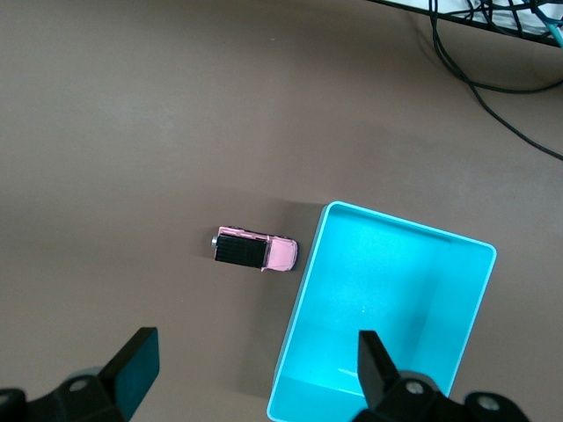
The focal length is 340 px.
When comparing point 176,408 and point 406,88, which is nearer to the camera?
point 406,88

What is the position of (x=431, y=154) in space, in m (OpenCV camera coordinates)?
(0.239, -0.094, 0.547)

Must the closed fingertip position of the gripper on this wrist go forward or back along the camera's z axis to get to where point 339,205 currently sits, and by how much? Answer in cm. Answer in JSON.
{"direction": "forward", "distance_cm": 30.6}

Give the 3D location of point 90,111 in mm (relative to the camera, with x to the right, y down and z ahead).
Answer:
(-303, -159, 529)

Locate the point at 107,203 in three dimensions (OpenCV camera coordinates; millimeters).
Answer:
(-281, -14, 542)

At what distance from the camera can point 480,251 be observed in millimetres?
473

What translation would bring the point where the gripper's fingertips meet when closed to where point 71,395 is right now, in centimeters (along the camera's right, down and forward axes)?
(-5.2, -0.5, -6.4)

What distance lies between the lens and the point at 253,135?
0.539 metres

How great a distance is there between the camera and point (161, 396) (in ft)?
1.870

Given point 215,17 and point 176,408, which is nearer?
point 215,17

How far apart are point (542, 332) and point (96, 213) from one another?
0.771 metres

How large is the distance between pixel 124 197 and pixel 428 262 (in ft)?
1.661

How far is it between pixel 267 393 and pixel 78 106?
0.559 metres

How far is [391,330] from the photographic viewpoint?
1.870 feet

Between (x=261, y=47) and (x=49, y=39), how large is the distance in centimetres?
32.6

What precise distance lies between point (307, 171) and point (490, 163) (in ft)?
0.983

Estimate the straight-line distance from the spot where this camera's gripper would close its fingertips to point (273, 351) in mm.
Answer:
440

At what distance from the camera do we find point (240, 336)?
565 millimetres

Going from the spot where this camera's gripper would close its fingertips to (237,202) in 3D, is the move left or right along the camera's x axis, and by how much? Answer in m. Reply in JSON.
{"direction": "left", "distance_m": 0.064}

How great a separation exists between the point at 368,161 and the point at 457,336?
288mm

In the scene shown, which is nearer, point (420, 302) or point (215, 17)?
point (215, 17)

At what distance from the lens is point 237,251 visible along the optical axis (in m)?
0.502

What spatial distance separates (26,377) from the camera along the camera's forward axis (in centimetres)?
56.2

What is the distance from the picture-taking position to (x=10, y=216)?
539 millimetres

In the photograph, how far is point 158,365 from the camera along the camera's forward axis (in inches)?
5.95
